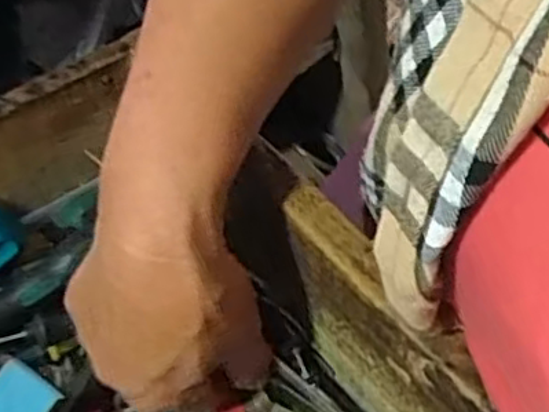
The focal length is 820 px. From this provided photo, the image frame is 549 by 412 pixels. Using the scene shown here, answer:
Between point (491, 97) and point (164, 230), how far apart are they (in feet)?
0.500

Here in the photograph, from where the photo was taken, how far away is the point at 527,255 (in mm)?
223

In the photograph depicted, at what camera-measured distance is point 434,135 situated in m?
0.232

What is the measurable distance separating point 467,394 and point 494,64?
0.154 m

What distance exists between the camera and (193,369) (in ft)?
1.151

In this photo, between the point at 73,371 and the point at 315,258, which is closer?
the point at 315,258

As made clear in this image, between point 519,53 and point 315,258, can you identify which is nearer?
point 519,53

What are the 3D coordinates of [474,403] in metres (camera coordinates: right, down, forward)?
(0.078, 0.077, 0.315)

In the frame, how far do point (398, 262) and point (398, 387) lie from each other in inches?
4.65

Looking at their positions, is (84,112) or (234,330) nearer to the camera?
(234,330)

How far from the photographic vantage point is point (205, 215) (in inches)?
12.86

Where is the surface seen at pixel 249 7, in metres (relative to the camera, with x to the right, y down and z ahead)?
(-0.010, -0.077, 0.321)

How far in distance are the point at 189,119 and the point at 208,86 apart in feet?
0.048

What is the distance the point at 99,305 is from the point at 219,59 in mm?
118

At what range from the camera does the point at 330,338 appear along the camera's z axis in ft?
1.325

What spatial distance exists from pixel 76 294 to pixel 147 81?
0.109 m

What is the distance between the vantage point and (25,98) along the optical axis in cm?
41.4

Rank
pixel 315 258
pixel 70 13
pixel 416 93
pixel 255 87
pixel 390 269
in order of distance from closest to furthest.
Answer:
pixel 416 93 → pixel 390 269 → pixel 255 87 → pixel 315 258 → pixel 70 13

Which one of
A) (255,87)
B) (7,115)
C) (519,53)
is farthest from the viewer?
(7,115)

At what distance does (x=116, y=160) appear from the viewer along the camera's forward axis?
33.4 centimetres

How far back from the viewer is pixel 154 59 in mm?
328

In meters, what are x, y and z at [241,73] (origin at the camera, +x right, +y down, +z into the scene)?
(-0.013, -0.052, 0.323)

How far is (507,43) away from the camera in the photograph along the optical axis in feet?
0.679
